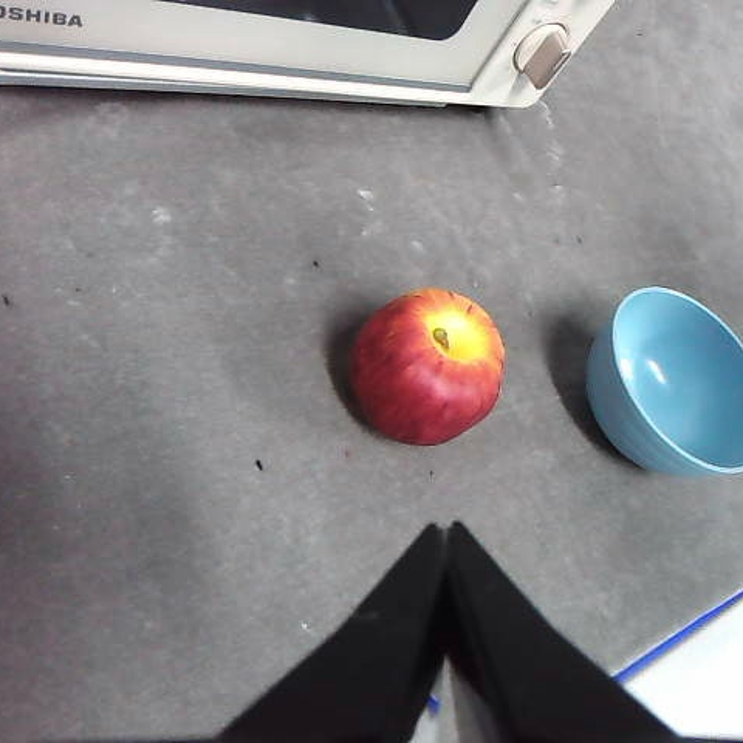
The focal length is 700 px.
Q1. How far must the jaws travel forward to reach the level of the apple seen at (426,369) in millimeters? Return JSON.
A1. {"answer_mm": 192}

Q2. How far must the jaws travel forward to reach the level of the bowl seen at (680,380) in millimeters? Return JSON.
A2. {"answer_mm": 336}

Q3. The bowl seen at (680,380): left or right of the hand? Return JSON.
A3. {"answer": "right"}

